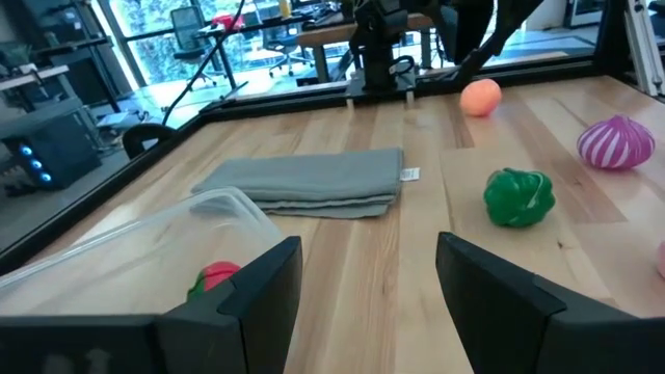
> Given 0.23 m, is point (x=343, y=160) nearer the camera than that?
No
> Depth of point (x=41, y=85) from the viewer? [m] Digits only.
2.93
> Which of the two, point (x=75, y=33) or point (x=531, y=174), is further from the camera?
point (x=75, y=33)
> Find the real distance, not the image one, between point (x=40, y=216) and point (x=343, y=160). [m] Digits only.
2.89
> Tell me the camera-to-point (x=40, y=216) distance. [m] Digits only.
2.37
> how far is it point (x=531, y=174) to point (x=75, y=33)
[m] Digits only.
4.61
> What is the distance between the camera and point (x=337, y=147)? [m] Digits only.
0.49
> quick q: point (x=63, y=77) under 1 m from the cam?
No
